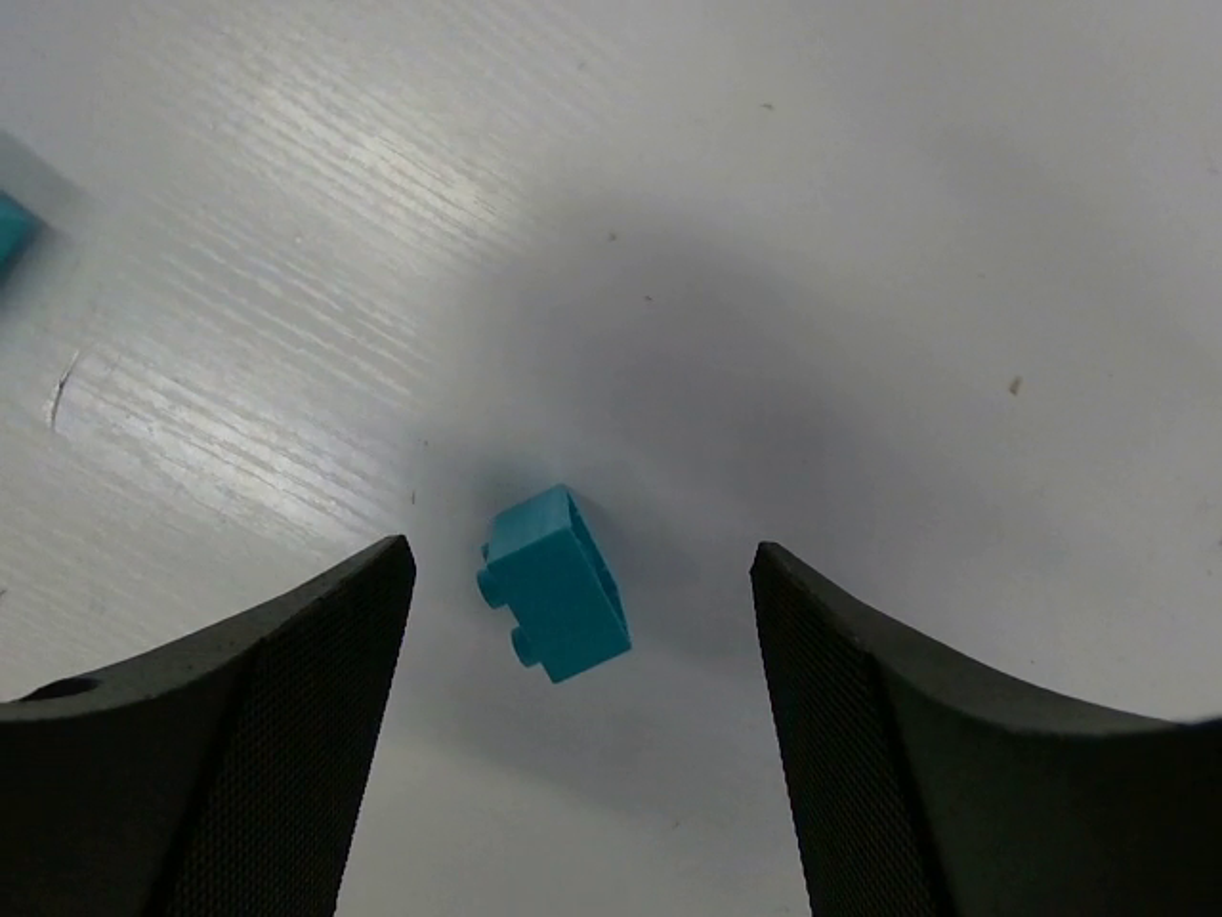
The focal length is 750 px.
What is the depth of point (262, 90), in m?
0.153
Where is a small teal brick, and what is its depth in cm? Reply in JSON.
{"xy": [556, 583], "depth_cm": 15.5}
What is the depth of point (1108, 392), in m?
0.186
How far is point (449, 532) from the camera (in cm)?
17.9
